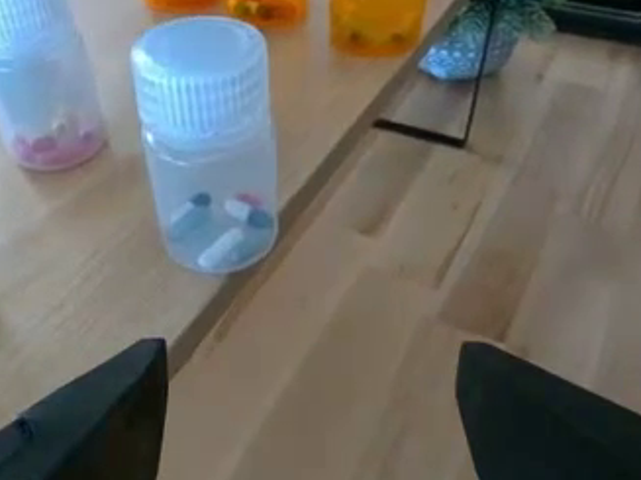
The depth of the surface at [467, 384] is 10.4 centimeters.
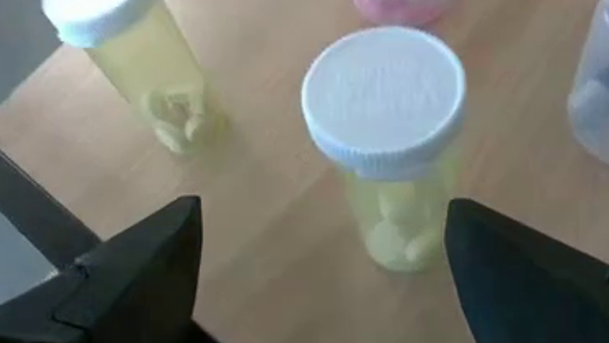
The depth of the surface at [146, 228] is 8.7 centimeters.
